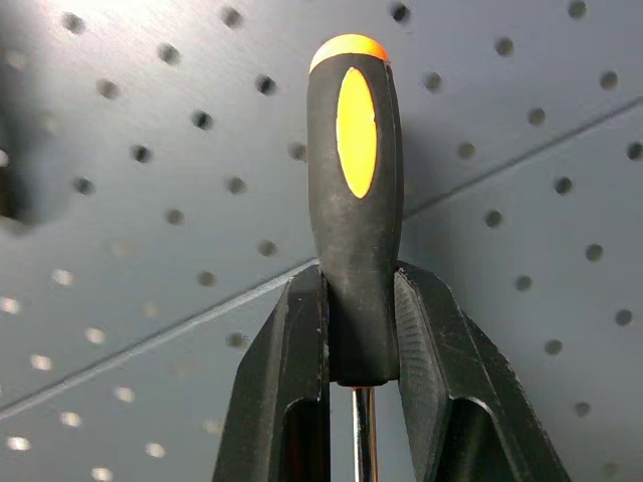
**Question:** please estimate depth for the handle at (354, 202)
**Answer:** about 0.087 metres

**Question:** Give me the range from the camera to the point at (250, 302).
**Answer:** about 0.161 metres

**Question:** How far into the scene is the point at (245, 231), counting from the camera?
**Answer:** about 0.158 metres

